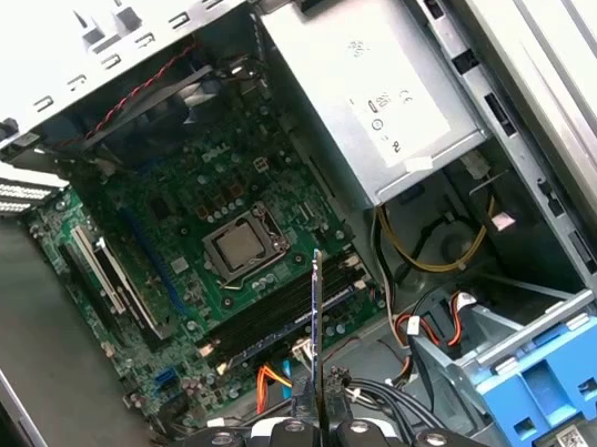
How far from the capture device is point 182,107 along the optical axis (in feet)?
0.975

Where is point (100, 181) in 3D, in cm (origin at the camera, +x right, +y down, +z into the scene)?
(-17.6, -3.8, 38.7)

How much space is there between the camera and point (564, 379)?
246mm

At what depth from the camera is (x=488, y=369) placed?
25.4 centimetres

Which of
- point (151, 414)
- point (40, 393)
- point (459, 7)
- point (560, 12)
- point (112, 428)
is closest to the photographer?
point (459, 7)

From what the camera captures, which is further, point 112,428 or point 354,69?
point 112,428

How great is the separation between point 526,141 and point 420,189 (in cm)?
16.2

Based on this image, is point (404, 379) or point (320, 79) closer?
point (320, 79)

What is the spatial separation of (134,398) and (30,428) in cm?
14.3

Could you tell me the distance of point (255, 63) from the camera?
1.174 ft

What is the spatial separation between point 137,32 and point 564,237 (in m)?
0.266

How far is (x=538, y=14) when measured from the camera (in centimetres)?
41.9

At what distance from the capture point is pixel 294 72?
0.841ft

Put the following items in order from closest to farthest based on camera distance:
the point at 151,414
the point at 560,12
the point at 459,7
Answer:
the point at 459,7 → the point at 151,414 → the point at 560,12

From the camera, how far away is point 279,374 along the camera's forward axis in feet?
1.184

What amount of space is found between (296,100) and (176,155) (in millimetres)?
144

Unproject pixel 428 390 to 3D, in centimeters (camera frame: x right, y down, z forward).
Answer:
(9.8, 12.6, 33.0)

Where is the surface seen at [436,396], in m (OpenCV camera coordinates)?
(0.107, 0.134, 0.340)

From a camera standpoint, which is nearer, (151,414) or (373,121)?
(373,121)

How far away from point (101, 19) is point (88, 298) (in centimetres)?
25.7

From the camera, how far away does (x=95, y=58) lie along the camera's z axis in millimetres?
240

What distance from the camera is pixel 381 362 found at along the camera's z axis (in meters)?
0.411

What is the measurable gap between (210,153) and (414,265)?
204mm
